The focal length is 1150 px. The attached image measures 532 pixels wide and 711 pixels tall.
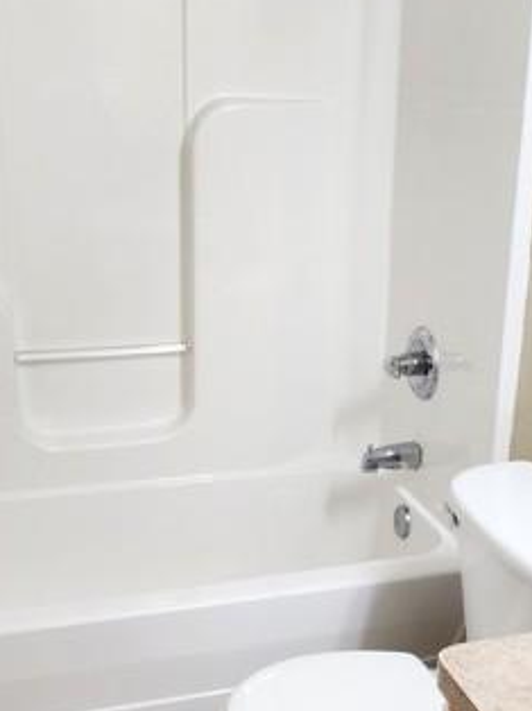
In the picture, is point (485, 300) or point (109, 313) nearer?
point (485, 300)

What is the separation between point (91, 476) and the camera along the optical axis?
9.57 feet

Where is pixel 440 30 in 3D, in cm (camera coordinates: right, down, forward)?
(38, -71, 252)

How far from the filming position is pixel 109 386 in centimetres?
290

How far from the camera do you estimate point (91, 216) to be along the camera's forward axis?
2.78m

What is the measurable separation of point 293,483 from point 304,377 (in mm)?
280

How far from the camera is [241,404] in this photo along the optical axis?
2983 millimetres

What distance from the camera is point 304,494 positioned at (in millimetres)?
3002

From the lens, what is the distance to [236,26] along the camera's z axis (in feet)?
9.06

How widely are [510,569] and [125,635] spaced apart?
0.81 meters

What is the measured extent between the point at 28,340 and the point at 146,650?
3.01 ft

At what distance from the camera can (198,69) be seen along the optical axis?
277cm

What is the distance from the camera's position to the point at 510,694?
1.23m

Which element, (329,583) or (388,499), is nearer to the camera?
(329,583)

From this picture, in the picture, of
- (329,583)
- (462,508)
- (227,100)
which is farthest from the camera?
(227,100)

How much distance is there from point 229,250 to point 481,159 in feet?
2.49

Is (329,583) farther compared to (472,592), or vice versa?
(329,583)

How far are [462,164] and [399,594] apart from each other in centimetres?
91

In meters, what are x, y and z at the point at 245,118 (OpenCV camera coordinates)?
(-0.04, -0.57, 2.80)

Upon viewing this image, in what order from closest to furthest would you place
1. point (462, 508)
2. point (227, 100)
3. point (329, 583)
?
point (462, 508)
point (329, 583)
point (227, 100)

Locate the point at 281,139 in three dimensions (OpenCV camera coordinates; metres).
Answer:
(0.04, -0.53, 2.84)

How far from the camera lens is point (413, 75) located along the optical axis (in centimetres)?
270

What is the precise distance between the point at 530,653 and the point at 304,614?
3.36 ft
